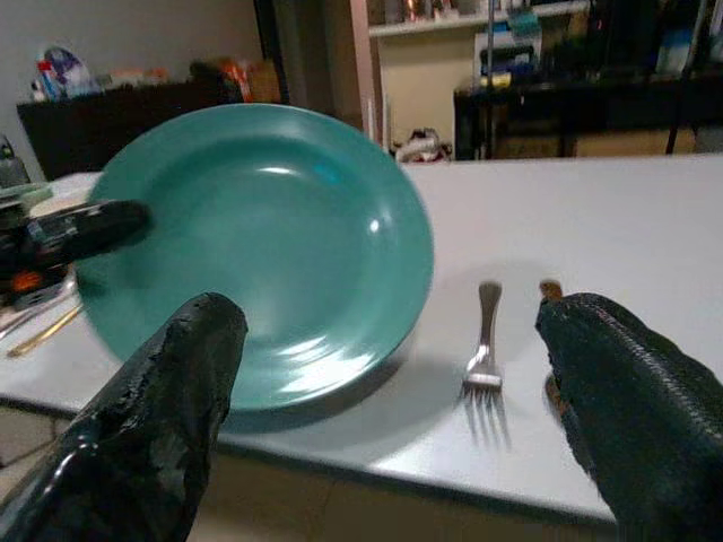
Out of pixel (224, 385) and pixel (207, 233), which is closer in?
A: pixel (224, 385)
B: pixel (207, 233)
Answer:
A: pixel (224, 385)
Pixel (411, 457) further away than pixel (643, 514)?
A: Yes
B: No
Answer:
A: Yes
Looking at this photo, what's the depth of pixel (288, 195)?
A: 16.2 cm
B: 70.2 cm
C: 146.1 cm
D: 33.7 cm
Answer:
D: 33.7 cm
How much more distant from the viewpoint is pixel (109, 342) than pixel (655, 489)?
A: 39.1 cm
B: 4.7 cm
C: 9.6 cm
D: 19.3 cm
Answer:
D: 19.3 cm
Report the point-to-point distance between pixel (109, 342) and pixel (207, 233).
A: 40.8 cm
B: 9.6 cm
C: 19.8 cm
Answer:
B: 9.6 cm
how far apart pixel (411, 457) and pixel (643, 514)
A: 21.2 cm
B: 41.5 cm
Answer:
A: 21.2 cm
